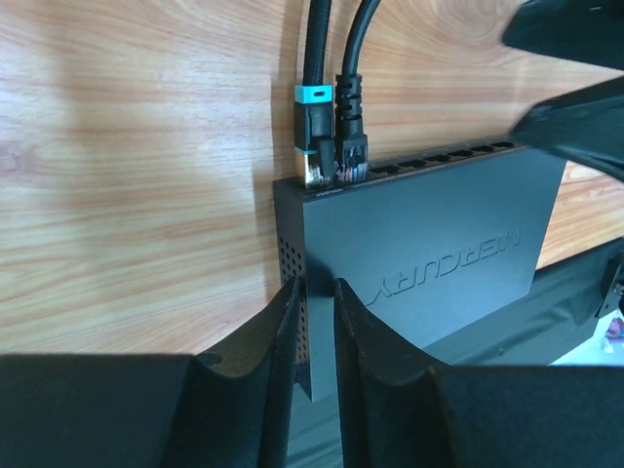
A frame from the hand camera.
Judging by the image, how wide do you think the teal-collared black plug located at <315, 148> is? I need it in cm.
1.3 centimetres
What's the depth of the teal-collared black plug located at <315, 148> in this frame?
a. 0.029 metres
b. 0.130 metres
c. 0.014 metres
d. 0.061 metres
b
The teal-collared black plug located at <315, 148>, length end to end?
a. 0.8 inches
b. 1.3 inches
b
